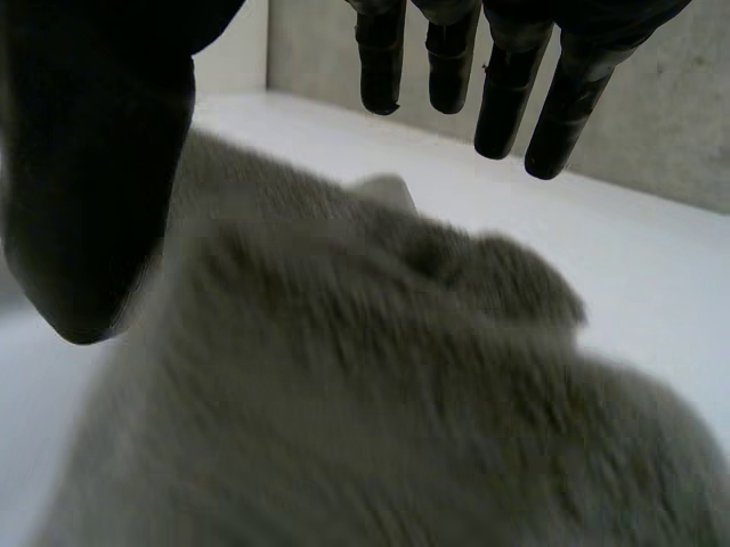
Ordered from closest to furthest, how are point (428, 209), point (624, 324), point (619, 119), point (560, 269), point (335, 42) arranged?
point (624, 324)
point (560, 269)
point (428, 209)
point (619, 119)
point (335, 42)

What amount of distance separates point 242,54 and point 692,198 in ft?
2.520

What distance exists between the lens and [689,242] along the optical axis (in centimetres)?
48.4

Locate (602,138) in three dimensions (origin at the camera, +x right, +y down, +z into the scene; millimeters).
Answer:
(338, -184, 623)

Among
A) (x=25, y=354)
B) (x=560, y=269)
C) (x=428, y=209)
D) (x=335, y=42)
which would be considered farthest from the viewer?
(x=335, y=42)

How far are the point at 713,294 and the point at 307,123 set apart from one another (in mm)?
582

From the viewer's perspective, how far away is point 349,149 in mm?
640

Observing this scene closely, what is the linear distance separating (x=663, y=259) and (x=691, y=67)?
11.05 inches

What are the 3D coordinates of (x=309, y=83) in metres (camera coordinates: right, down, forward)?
(-0.099, -0.358, 0.863)

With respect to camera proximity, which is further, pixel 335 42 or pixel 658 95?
pixel 335 42

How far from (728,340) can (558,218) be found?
0.690 feet

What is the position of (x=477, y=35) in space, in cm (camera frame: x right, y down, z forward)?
(17.4, -35.0, 66.7)

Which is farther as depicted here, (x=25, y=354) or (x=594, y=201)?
(x=594, y=201)

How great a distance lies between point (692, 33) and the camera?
1.756 feet

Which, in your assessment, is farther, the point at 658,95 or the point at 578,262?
the point at 658,95

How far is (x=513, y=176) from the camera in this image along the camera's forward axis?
61.3cm

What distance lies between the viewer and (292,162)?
58.0cm

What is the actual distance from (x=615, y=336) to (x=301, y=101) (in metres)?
0.706

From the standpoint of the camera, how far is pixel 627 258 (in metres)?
0.436

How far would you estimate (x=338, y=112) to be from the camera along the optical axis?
0.809 meters

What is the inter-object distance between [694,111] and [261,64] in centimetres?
71.8

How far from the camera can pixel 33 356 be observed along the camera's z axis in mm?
271

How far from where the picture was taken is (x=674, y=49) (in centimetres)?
54.9
